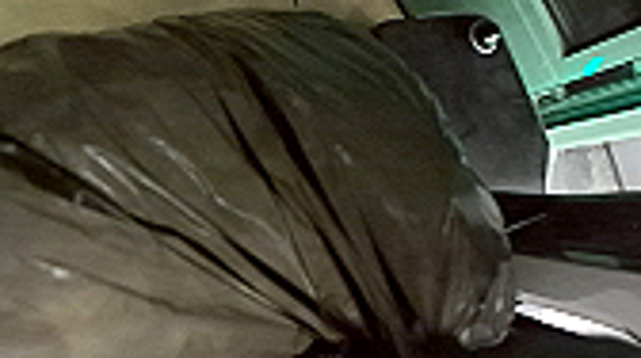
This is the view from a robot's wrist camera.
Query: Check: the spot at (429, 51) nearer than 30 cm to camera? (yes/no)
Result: No.
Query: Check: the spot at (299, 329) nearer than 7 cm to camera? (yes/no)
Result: No.
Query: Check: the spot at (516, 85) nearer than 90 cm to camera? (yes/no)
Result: Yes.
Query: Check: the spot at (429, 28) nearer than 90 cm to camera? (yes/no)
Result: Yes.
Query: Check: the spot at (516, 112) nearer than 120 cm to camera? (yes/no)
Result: Yes.
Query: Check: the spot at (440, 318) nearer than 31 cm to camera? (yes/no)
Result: Yes.
